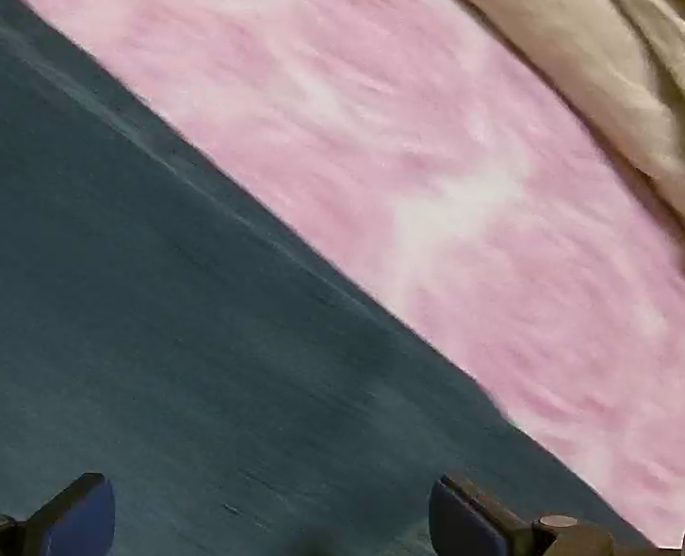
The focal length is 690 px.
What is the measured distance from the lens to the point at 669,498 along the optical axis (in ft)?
1.080

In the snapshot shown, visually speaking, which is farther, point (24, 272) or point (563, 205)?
point (563, 205)

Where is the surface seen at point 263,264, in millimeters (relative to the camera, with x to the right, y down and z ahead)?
(-28, -5, 248)

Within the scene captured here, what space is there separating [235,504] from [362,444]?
49 millimetres

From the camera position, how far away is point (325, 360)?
0.242 m

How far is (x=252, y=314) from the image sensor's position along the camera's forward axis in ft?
0.781

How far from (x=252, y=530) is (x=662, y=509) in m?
0.230

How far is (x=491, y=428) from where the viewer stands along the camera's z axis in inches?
10.22

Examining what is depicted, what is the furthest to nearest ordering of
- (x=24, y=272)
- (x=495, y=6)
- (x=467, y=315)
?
1. (x=495, y=6)
2. (x=467, y=315)
3. (x=24, y=272)

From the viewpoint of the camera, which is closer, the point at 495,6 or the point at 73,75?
the point at 73,75

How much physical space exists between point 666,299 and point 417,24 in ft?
0.707

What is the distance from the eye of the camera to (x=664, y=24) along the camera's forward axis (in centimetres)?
38.3

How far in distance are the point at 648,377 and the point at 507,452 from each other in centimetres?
14.3

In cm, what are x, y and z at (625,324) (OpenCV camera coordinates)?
(15.4, 2.4, 36.4)

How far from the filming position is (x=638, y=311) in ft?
1.226

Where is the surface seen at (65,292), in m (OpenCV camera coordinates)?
(-0.087, 0.004, 0.212)

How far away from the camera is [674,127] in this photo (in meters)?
0.394

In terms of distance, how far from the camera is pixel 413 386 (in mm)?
252

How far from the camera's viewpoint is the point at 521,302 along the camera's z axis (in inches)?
13.19

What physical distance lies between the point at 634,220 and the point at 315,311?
248mm

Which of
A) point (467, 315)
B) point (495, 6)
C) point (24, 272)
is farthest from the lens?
point (495, 6)

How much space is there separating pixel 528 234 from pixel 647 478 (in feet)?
0.455

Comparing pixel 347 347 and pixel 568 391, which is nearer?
pixel 347 347
